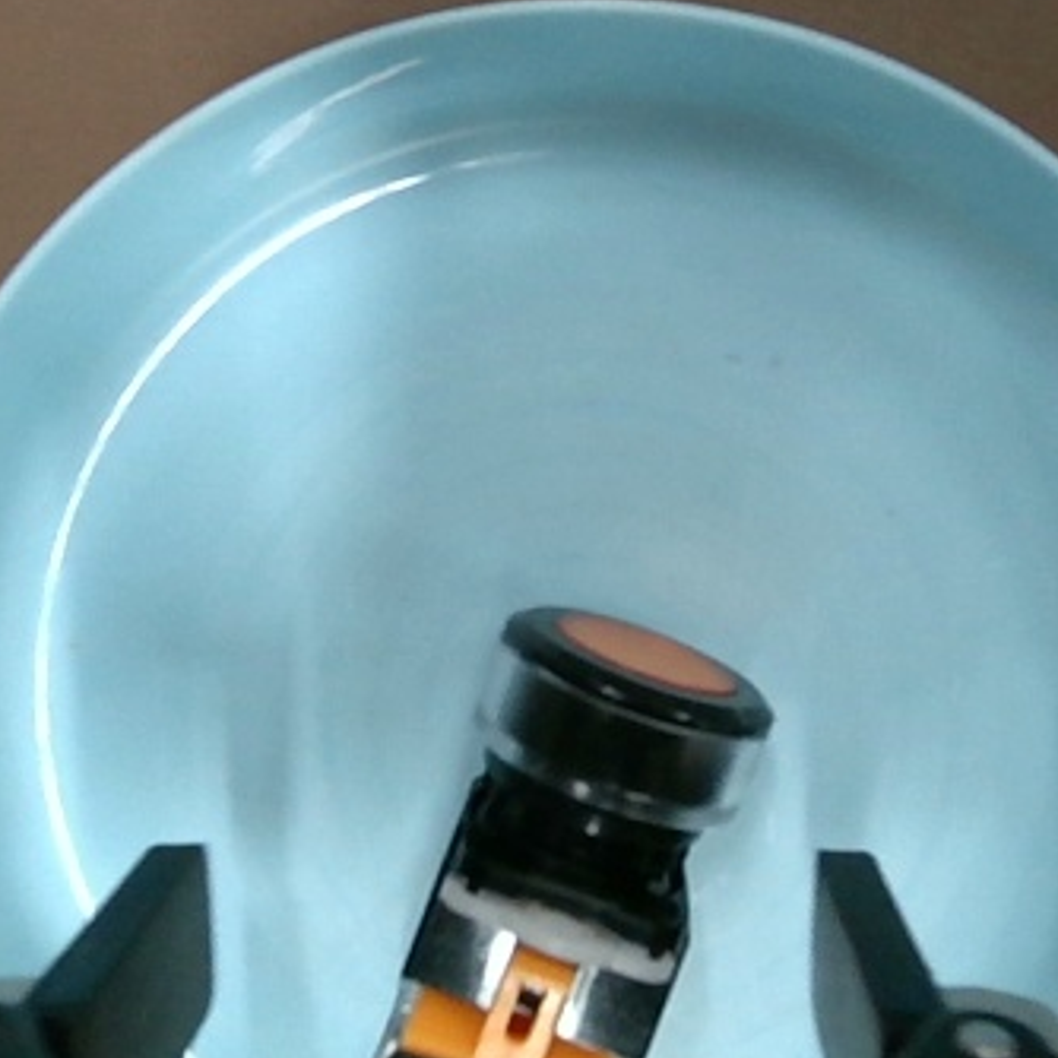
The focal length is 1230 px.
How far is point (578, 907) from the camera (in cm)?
13.8
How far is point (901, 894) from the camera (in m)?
0.16
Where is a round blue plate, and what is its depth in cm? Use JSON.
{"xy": [609, 331], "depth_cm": 16.0}
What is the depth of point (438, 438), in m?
0.16
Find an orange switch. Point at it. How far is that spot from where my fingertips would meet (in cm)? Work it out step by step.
Where the fingertips would meet: pixel (509, 933), depth ≈ 16.4 cm
Orange switch: pixel (571, 913), depth ≈ 13.7 cm
Forward = object depth − fingertip depth = 13.7 − 16.4 = -2.7 cm
Right of the fingertips ≈ 0.9 cm
Down from the fingertips ≈ -1.2 cm
Total distance = √(forward² + right² + down²) = √((-2.7)² + 0.9² + (-1.2)²) = 3.1 cm
